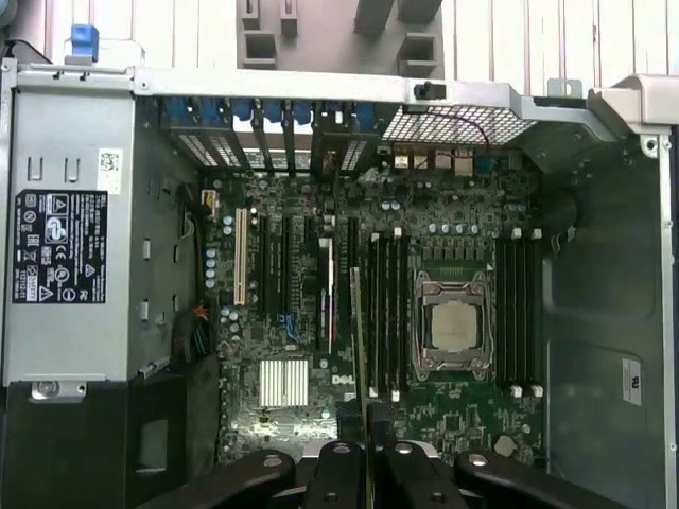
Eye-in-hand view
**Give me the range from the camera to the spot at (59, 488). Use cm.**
It's 23 centimeters away.

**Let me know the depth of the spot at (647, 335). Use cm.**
28 centimeters.

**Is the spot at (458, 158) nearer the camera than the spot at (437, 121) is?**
Nope.

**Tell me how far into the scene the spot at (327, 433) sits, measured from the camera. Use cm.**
The camera is 38 centimeters from the spot at (327, 433).

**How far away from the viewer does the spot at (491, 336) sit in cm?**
Roughly 40 centimeters from the viewpoint.

